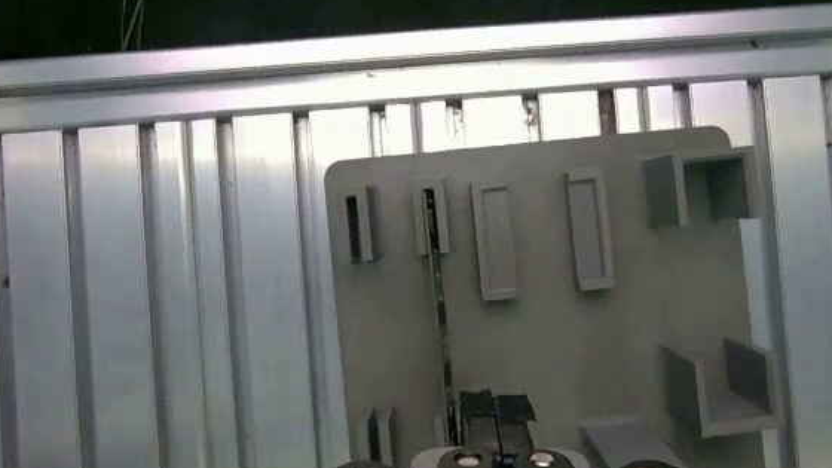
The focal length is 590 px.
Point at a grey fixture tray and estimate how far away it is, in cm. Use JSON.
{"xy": [577, 291], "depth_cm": 29.6}
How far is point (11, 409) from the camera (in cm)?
29.8
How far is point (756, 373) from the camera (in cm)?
26.8
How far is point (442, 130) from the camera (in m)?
0.307
